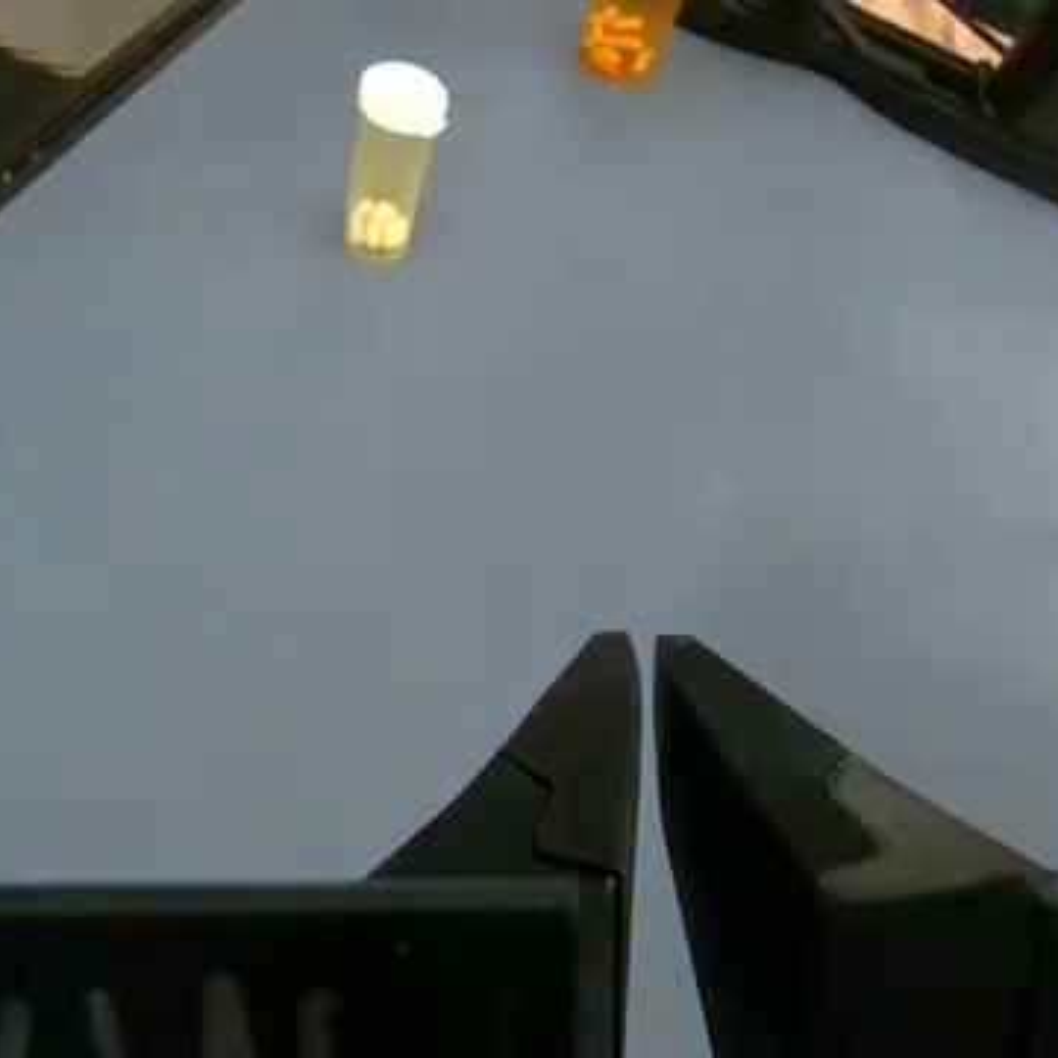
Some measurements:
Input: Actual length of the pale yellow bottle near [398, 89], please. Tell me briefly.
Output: Estimated 6.3cm.
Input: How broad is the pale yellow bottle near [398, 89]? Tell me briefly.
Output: Just about 2.3cm.
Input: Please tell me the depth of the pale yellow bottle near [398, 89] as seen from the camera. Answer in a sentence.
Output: The camera is 29.0cm from the pale yellow bottle near [398, 89].
